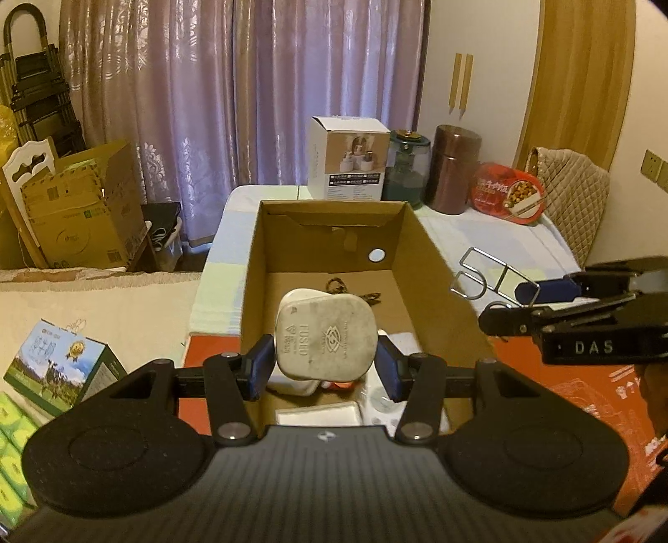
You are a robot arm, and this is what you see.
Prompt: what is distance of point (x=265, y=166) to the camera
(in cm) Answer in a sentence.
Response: Point (x=265, y=166) has a depth from the camera of 148.8 cm.

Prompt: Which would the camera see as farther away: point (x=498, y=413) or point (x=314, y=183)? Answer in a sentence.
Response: Of the pair point (x=498, y=413) and point (x=314, y=183), the one farther out is point (x=314, y=183).

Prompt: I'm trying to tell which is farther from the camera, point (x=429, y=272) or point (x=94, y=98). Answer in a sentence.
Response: Between point (x=429, y=272) and point (x=94, y=98), the more distant from the lens is point (x=94, y=98).

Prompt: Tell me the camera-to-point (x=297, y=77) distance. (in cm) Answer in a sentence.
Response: The range from the camera to point (x=297, y=77) is 126.5 cm.

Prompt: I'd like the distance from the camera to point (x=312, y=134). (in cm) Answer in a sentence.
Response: The distance from the camera to point (x=312, y=134) is 61.9 cm.

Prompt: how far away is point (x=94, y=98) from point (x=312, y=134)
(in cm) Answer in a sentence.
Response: The Euclidean distance from point (x=312, y=134) to point (x=94, y=98) measures 142.9 cm.

